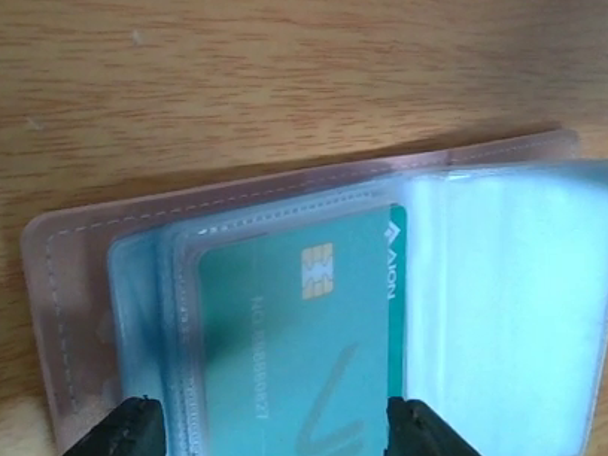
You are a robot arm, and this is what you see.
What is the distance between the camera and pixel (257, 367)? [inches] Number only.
4.5
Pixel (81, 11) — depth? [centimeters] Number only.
9.6
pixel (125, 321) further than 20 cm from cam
no
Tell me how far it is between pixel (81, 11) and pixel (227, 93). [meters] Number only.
0.031
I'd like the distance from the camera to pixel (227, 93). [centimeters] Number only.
11.4
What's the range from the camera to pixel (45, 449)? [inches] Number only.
4.2
